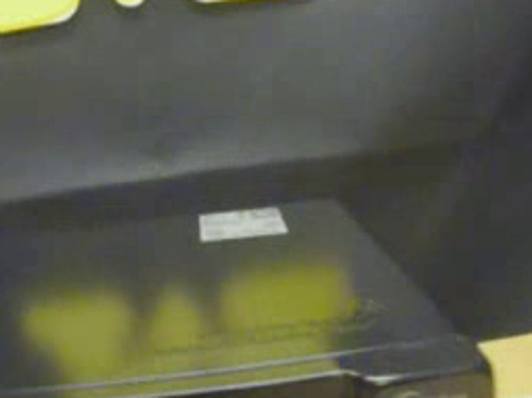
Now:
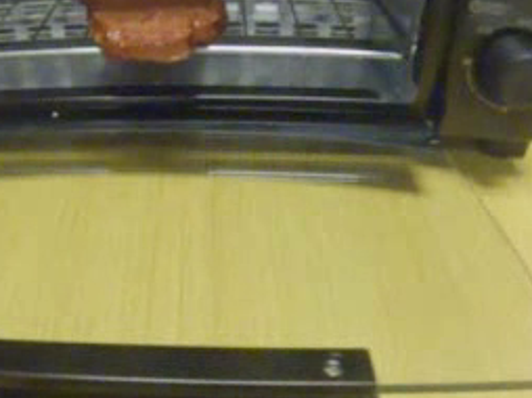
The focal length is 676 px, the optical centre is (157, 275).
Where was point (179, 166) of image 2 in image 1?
out of view
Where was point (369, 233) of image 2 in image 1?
out of view
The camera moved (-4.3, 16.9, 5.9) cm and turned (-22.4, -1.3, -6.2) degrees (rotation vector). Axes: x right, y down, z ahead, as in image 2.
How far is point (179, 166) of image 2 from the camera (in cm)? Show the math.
Same point in image 1: out of view, so can't triangulate
Depth ≈ 31.1 cm
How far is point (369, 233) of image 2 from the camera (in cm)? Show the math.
Same point in image 1: out of view, so can't triangulate
Depth ≈ 26.6 cm
